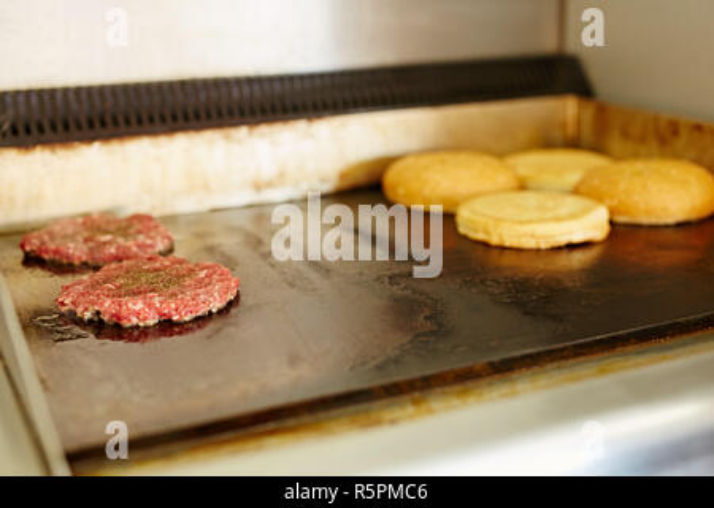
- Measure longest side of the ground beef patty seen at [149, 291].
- 0.111 m.
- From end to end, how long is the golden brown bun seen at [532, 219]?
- 0.107 m.
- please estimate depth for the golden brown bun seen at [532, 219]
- 0.820 m.
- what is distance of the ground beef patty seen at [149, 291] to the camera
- 0.714 m.
